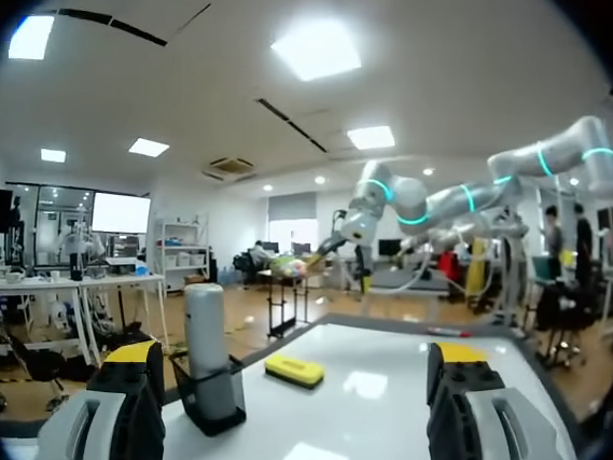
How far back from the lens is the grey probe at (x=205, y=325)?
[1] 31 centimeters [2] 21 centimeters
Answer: [2]
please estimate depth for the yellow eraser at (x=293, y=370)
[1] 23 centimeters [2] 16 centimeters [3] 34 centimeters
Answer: [3]
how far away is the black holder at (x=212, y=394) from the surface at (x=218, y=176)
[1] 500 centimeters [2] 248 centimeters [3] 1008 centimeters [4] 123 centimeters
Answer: [1]
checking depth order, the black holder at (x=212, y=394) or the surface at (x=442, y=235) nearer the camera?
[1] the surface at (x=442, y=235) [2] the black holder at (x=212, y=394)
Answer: [2]
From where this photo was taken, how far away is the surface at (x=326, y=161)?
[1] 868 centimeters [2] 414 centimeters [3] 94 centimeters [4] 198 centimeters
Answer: [2]
